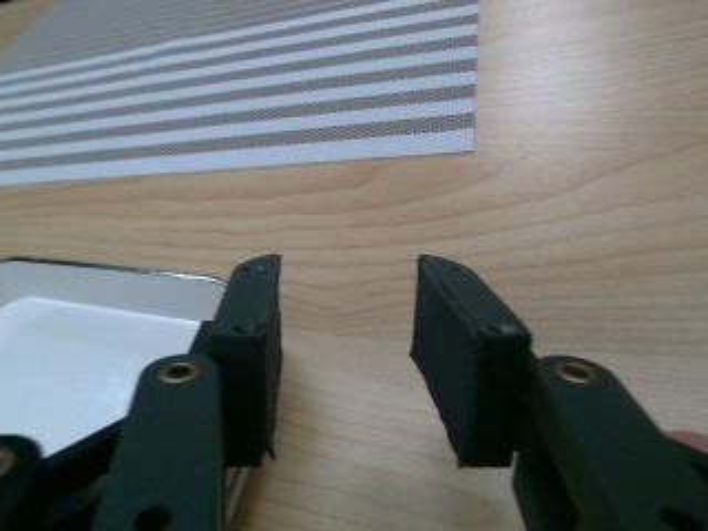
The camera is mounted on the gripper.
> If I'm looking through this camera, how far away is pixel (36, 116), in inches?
~13.0 inches
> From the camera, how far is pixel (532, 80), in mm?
~227 millimeters
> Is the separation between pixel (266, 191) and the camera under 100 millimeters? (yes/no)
no
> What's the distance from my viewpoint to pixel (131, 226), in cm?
~22.7 centimeters
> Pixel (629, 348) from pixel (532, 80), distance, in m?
~0.136 meters
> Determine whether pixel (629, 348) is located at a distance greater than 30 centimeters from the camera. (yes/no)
no
